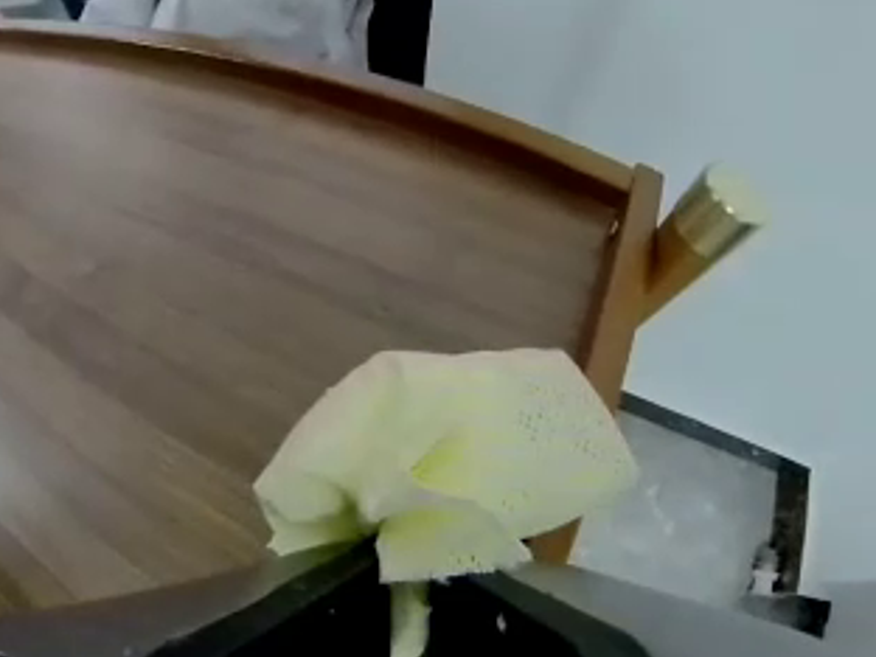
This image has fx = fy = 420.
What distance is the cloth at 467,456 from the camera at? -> 10.1 centimetres
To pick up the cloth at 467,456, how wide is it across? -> 5.3 centimetres
